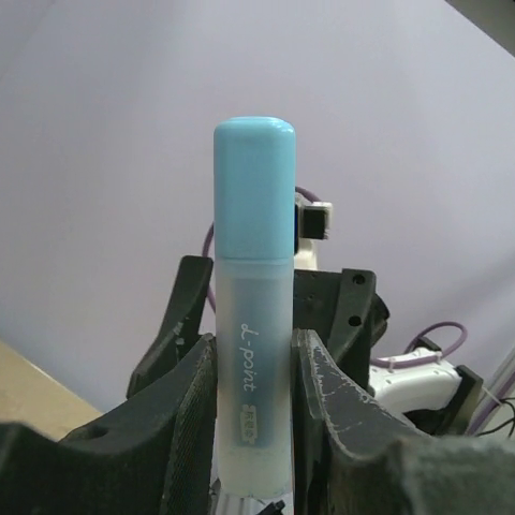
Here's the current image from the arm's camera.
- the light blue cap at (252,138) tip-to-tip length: 39 mm
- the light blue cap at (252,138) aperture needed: 22 mm
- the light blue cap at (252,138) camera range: 126 mm
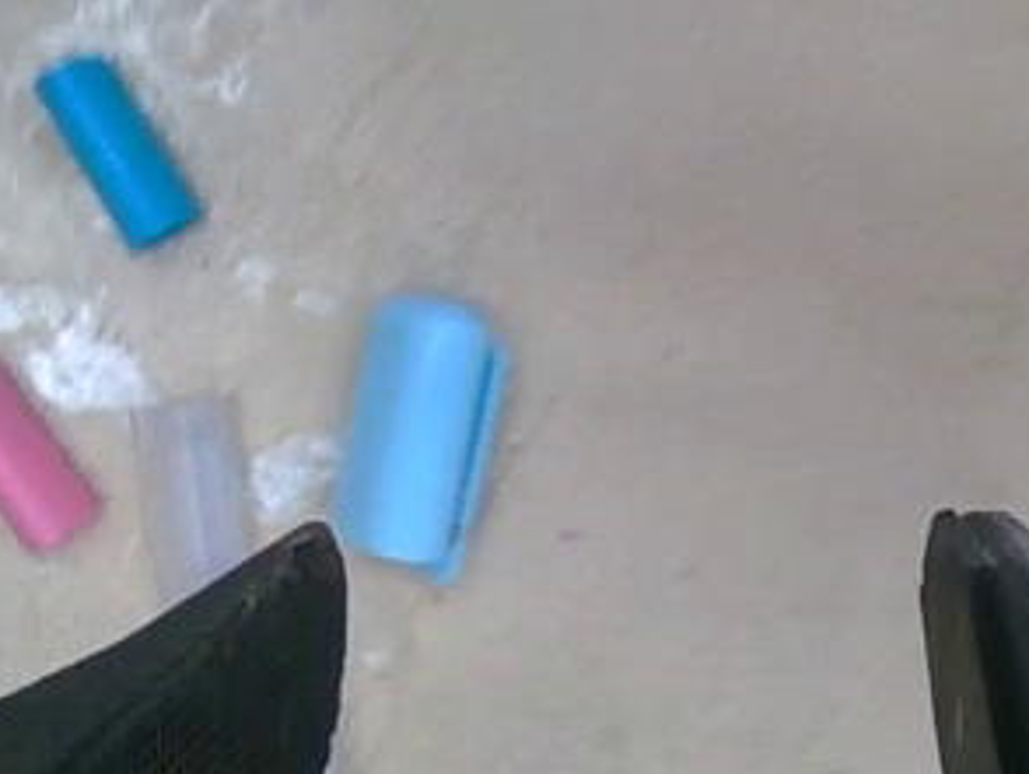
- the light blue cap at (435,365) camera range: 233 mm
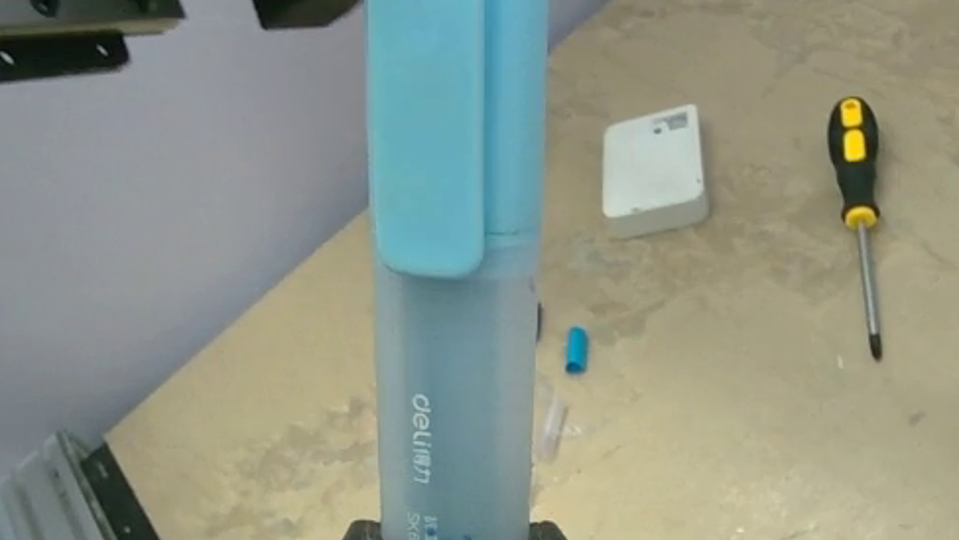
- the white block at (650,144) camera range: 616 mm
